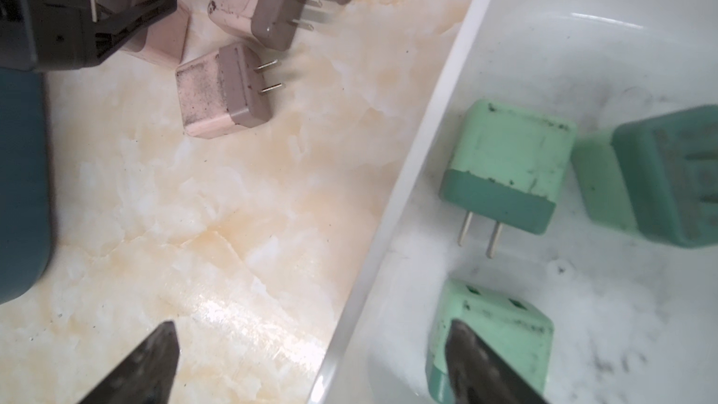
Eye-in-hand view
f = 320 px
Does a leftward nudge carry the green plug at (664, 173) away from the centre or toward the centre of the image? Toward the centre
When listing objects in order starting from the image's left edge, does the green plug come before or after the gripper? After
